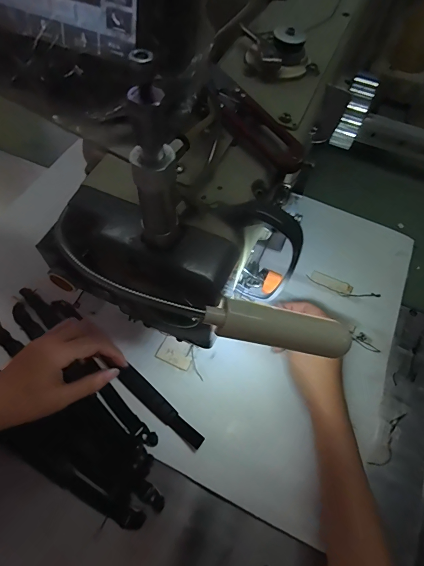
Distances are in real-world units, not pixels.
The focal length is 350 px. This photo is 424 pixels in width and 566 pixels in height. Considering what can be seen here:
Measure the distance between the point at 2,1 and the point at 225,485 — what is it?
1.375 ft

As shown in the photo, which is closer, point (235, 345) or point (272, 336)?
point (272, 336)

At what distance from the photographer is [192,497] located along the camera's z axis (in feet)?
1.10

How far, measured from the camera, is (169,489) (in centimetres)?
34.0

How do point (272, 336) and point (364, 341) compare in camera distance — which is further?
point (364, 341)

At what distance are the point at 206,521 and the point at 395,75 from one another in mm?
625

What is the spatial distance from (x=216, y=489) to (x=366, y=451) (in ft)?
0.51

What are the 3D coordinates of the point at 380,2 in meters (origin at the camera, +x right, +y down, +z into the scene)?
(0.204, -0.340, 0.423)

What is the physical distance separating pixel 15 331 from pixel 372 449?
16.09 inches

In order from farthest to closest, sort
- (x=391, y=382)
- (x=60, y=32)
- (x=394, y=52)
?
(x=394, y=52) → (x=391, y=382) → (x=60, y=32)

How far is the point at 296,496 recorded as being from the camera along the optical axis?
33.0 centimetres

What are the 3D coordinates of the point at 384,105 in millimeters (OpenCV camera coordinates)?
(266, -273, 538)

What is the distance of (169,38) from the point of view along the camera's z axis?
190 millimetres

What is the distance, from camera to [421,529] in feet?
1.08

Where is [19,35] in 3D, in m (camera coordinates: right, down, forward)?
(-0.124, -0.160, 0.225)

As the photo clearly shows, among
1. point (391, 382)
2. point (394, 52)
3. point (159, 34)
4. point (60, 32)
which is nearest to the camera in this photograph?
point (159, 34)

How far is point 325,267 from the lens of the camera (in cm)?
46.1

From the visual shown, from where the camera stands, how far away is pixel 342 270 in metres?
0.46

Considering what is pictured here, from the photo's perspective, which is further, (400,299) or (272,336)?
(400,299)

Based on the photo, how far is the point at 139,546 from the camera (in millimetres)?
314

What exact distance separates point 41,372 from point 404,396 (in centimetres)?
37.5

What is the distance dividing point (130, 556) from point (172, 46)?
39.5 cm

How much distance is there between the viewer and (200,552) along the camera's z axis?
313 millimetres
